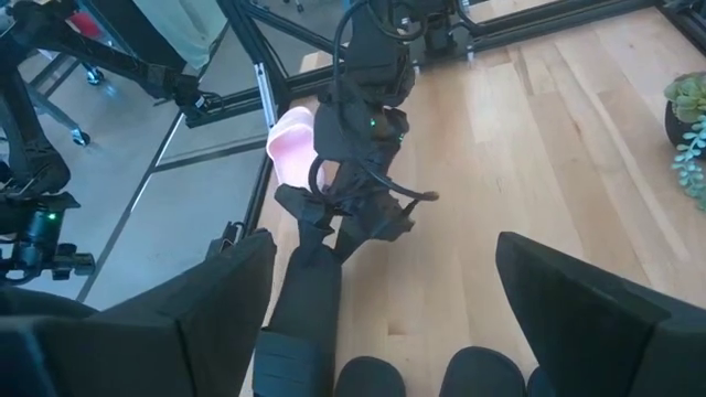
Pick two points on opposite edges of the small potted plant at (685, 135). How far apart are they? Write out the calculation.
Real size ≈ 13.0 cm
Endpoints: (685, 75), (685, 188)
Apparent size = 188 − 75 = 113 px
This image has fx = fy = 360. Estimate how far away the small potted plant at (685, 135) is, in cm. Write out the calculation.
Depth = focal length × real size / apparent size = 360 × 13.0 / 113 = 41.4 cm
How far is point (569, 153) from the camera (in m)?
0.496
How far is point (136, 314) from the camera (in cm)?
6.1
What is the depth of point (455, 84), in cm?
67.4
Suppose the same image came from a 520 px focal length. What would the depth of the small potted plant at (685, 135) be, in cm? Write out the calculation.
Depth = focal length × real size / apparent size = 520 × 13.0 / 113 = 59.8 cm
